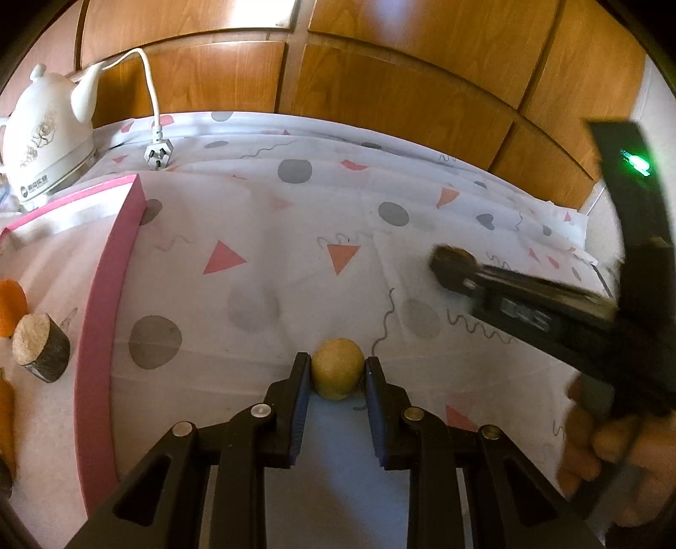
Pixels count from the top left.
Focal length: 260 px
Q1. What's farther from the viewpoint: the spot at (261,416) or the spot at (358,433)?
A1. Of the pair the spot at (261,416) and the spot at (358,433), the one farther out is the spot at (358,433).

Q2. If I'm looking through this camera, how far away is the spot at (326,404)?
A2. The range from the camera to the spot at (326,404) is 11.1 centimetres.

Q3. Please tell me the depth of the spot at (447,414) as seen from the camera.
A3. Along the camera's viewing axis, the spot at (447,414) is 12.1 centimetres out.

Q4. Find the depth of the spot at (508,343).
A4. The photo places the spot at (508,343) at a depth of 16.7 centimetres.

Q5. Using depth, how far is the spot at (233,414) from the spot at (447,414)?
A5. The real-world distance between the spot at (233,414) and the spot at (447,414) is approximately 10.8 centimetres.

